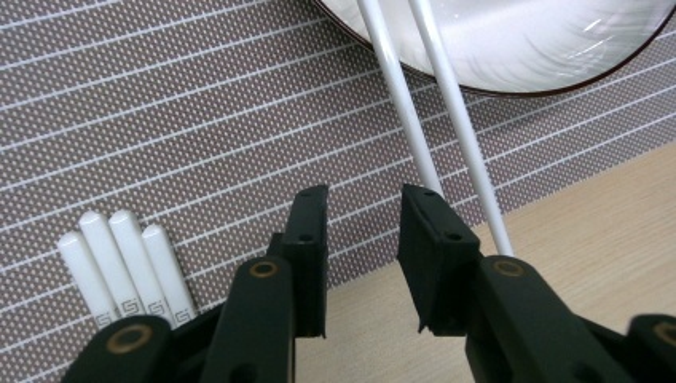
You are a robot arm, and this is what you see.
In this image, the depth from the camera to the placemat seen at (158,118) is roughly 0.125 metres.
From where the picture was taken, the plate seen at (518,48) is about 0.139 metres away.
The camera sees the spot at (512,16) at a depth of 0.142 metres.
